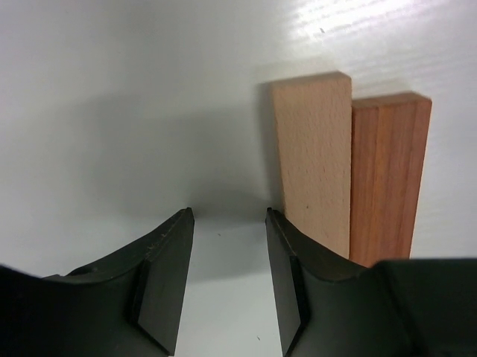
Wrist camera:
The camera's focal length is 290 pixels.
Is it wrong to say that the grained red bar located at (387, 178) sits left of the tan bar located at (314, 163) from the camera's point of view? yes
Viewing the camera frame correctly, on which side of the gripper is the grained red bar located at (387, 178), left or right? right
